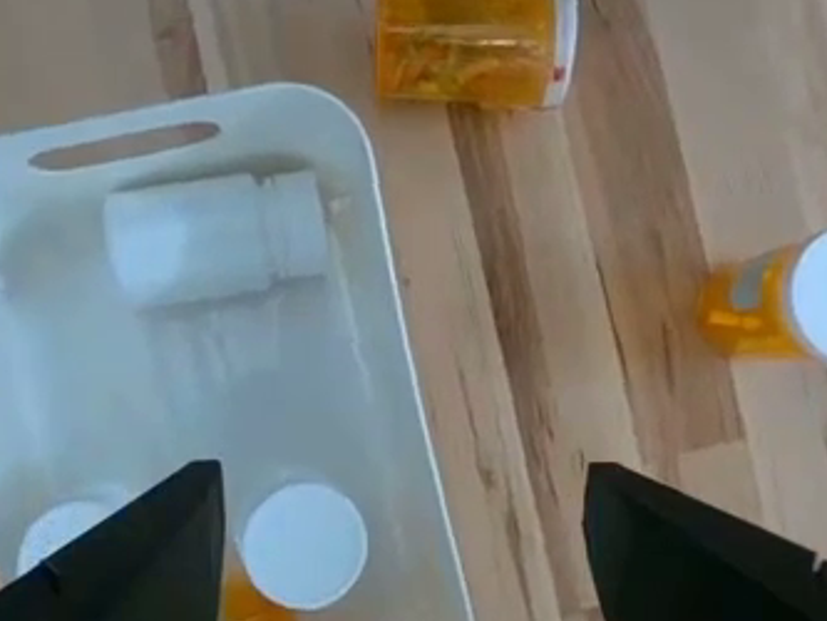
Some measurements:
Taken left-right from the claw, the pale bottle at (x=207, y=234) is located 0.06 meters left.
